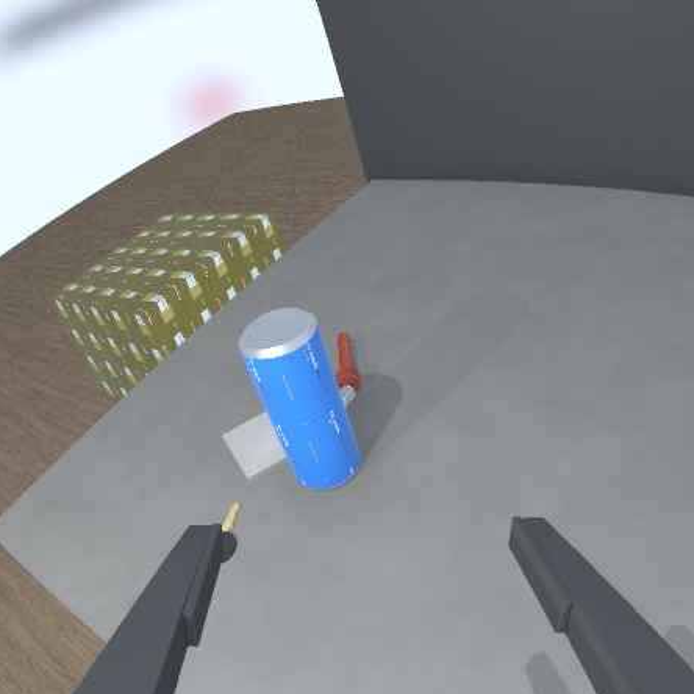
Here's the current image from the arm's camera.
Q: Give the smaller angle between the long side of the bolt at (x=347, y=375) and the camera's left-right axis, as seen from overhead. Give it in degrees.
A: 86
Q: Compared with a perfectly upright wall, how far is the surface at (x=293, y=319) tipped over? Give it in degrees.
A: 90
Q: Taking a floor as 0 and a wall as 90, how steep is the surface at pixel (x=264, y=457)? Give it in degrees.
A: 1
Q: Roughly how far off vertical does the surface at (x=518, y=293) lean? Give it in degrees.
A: 90
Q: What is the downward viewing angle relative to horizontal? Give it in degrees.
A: 35
